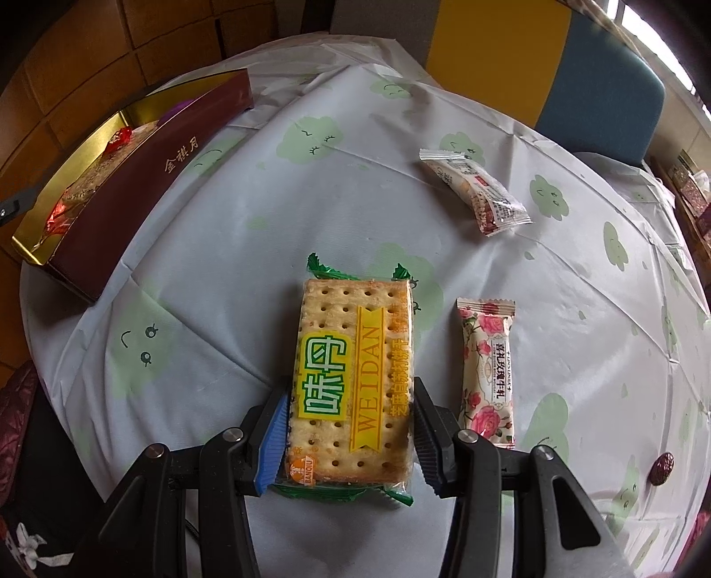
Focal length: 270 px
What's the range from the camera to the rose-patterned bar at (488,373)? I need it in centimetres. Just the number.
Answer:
11.3
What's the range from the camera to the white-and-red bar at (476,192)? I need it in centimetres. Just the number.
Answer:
16.0
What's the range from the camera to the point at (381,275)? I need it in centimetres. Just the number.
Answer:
14.7
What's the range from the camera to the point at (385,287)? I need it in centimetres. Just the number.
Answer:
11.8
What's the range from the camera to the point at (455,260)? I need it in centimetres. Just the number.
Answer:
15.4
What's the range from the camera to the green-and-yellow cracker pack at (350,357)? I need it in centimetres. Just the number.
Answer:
10.6
